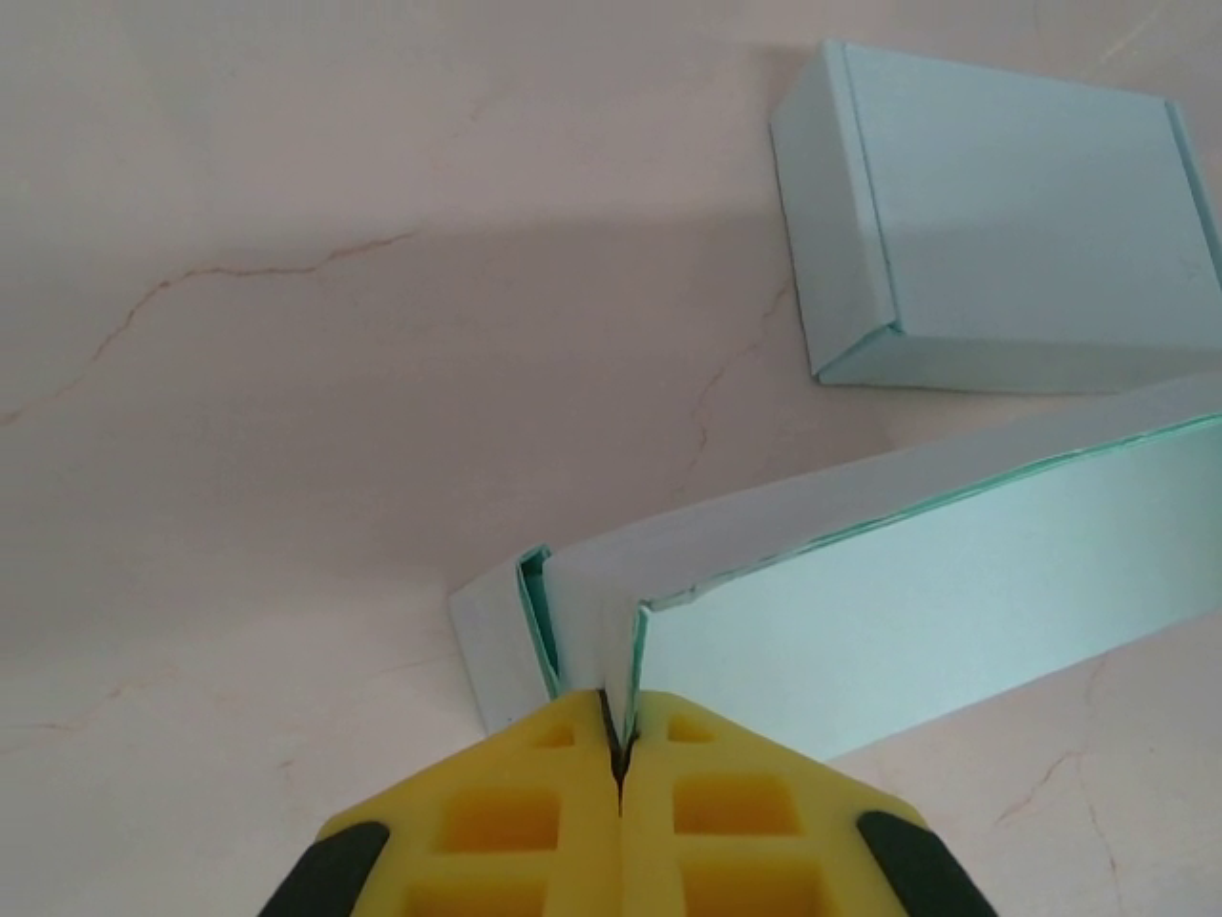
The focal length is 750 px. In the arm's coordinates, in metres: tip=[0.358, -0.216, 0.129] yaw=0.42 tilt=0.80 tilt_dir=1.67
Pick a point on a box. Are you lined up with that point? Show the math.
Box: pixel (1003, 230)
Going straight down, the gripper lands at: (500, 716)
Offset right in the picture ≈ 0.150 m
Offset up in the picture ≈ 0.144 m
Picture right, in the arm's axes = (cos(yaw), sin(yaw)) = (cos(0.42), sin(0.42)) = (0.913, 0.408)
Picture up, in the arm's axes = (-sin(yaw), cos(yaw)) = (-0.408, 0.913)
Move = offset right · picture right + offset up · picture up = 0.150 · (0.913, 0.408) + 0.144 · (-0.408, 0.913) = (0.078, 0.193) m
New position = tip + move = (0.358, -0.216) + (0.078, 0.193) = (0.436, -0.023) m
Length of the move = √(0.078² + 0.193²) = 0.208 m
Lined up (within 0.02 m)? 0.208 ≥ 0.02, so no
